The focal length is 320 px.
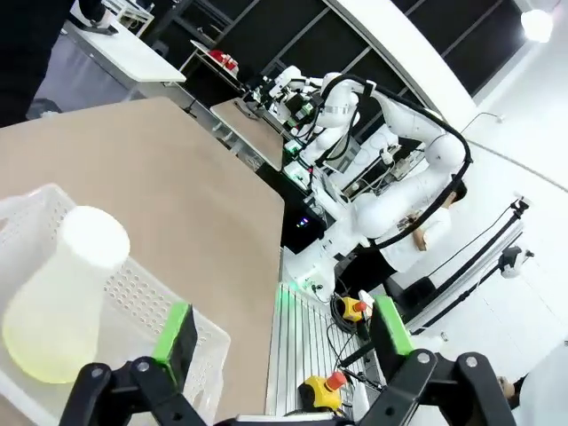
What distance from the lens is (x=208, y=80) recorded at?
4.367 m

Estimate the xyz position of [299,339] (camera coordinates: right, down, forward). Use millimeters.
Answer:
(47, 342, 869)

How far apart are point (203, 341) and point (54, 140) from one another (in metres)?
0.426

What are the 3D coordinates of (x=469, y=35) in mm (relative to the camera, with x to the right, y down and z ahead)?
(2997, -2948, 3955)

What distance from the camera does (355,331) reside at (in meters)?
1.145

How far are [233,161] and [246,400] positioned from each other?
0.837 meters

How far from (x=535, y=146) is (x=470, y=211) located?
1.198 meters

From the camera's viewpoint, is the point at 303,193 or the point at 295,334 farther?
the point at 303,193

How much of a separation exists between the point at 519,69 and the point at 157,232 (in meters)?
5.923

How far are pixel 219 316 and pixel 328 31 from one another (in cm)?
470.1

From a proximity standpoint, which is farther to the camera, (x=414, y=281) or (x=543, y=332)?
(x=414, y=281)

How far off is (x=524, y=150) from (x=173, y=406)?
14.088 feet

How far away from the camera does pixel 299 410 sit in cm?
64.7

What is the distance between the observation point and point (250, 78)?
161.59 inches

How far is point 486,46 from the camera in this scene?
158.17 inches

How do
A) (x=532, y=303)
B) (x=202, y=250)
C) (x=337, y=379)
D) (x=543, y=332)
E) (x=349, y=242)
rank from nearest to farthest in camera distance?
(x=202, y=250) → (x=337, y=379) → (x=349, y=242) → (x=543, y=332) → (x=532, y=303)

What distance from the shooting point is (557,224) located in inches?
86.50

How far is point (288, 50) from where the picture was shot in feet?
13.904

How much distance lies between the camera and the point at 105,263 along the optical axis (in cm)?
18.3

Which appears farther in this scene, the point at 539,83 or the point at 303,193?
the point at 539,83

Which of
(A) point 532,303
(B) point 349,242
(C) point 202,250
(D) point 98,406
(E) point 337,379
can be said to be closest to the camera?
(D) point 98,406

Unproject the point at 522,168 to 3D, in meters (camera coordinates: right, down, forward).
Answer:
(2.759, -0.585, 2.946)

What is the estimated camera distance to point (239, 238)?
28.67 inches
